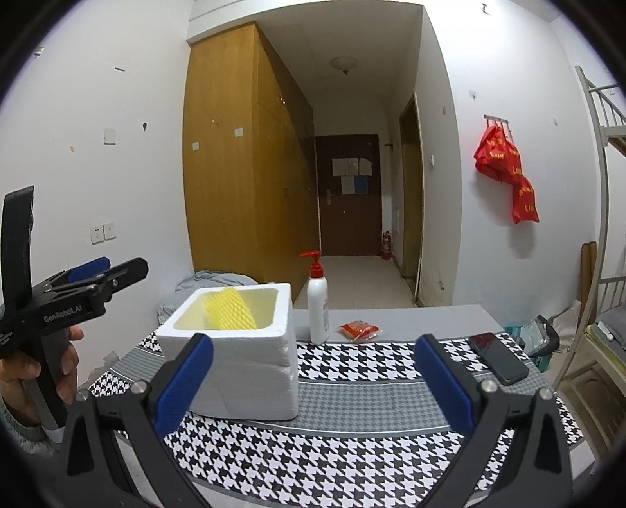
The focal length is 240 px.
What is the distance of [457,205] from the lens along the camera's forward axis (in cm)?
123.3

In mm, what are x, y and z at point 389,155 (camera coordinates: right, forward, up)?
(1226, 3465, 1793)

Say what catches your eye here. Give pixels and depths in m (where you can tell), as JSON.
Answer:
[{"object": "phone", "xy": [498, 358], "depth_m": 0.349}, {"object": "tabletop", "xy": [352, 395], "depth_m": 0.354}, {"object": "red packet", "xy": [359, 330], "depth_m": 0.508}, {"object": "pump bottle", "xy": [318, 303], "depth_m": 0.478}, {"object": "foam box", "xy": [235, 352], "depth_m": 0.264}, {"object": "yellow net", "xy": [229, 313]}]

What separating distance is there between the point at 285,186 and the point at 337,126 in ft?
7.167

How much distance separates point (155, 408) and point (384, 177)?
4040 millimetres

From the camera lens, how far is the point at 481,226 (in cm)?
117.1

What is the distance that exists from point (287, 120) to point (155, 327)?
2175 millimetres

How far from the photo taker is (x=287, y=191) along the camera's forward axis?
7.217 ft

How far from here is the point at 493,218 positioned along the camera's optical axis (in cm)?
113.9

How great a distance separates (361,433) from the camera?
0.905 feet

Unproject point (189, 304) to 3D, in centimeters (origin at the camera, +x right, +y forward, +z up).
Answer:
(-20.1, 34.8, -6.3)

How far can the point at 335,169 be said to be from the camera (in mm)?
3716

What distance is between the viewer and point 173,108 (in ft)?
4.078

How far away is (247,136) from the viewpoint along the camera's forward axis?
1361 millimetres

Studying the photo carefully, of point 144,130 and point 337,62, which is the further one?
point 337,62

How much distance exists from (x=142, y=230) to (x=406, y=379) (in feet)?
4.917

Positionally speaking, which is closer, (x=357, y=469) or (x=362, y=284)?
(x=357, y=469)

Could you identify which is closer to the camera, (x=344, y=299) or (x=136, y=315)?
(x=136, y=315)
